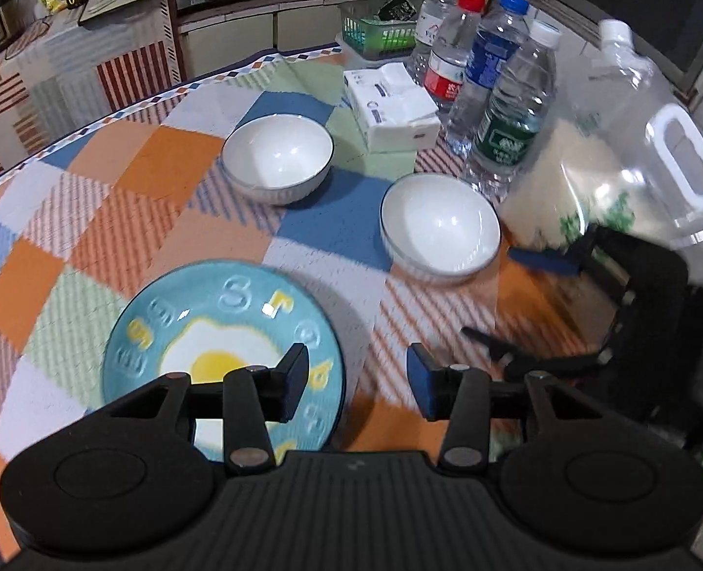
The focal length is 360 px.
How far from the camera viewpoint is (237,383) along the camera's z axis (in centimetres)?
9.0

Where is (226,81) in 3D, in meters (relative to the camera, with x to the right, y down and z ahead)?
(-0.206, -0.330, 0.505)

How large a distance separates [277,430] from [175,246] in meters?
0.22

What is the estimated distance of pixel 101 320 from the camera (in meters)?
0.32

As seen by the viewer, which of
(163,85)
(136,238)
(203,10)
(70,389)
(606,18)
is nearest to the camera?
(70,389)

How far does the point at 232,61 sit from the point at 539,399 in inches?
56.45

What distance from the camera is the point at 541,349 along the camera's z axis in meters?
0.34

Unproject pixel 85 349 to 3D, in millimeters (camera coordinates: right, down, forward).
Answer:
(-273, 70, 299)

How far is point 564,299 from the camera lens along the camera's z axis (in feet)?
1.11

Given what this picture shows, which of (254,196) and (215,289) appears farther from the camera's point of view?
(254,196)

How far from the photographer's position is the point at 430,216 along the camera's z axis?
0.38m

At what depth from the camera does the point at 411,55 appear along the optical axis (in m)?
0.46

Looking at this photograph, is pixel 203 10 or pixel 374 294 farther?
pixel 203 10

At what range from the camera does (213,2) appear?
0.91 meters

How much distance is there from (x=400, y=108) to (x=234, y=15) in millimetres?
1008

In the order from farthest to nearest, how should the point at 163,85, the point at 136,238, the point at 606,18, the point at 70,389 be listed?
the point at 163,85, the point at 606,18, the point at 136,238, the point at 70,389

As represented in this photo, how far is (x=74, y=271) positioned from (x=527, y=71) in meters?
0.53

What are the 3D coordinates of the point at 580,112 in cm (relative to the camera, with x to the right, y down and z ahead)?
(20.9, -15.4, 25.6)

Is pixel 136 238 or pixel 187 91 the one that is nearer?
pixel 136 238

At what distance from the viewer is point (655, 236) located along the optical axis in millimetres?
239

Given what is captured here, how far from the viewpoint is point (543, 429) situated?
0.204 ft

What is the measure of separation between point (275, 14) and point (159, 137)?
96.6 centimetres

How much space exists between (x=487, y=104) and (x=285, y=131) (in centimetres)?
23.5
